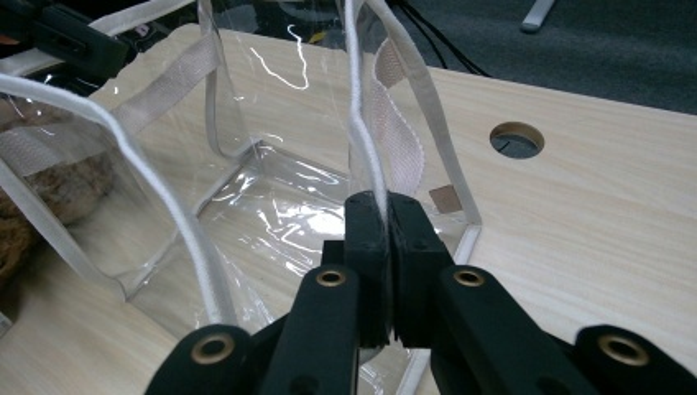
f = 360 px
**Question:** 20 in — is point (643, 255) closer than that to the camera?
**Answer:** Yes

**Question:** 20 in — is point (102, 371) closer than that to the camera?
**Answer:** Yes

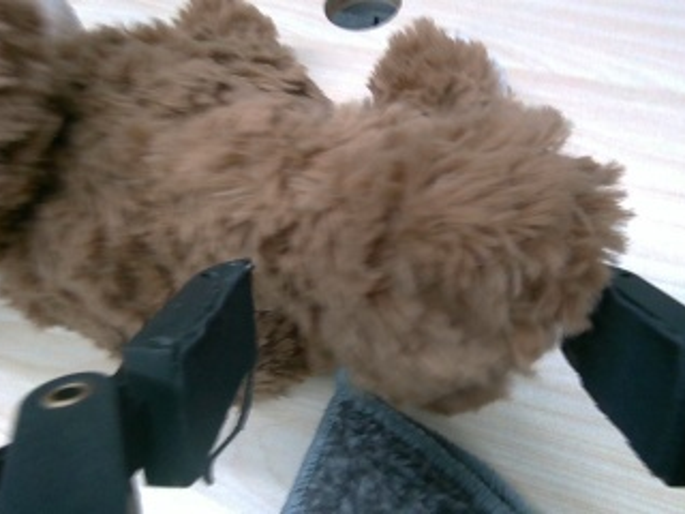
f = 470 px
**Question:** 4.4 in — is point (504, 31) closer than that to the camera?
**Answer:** No

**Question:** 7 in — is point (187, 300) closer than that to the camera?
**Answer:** Yes

